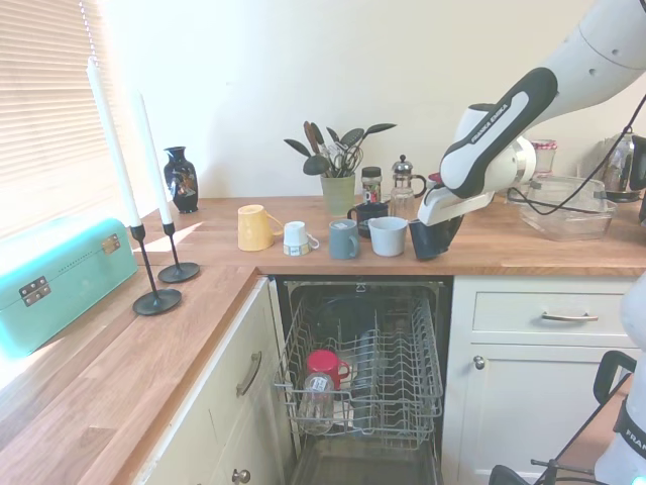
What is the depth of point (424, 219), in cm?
87.7
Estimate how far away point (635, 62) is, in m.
0.501
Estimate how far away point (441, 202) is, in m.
0.857
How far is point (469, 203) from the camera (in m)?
0.913
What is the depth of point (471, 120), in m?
0.766
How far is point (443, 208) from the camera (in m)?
0.876
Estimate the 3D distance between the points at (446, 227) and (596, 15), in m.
0.503
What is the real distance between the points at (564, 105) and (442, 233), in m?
0.434
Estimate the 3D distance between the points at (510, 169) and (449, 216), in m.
0.211
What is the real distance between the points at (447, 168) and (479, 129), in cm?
8.8
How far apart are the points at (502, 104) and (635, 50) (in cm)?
16.6
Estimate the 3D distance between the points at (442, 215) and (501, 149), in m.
0.267
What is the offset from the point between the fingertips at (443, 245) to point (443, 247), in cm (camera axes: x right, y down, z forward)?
-0.5, 0.5, -1.6
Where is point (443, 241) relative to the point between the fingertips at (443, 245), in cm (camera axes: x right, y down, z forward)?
-0.8, -0.7, -2.6
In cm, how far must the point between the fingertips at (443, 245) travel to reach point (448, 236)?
3.7
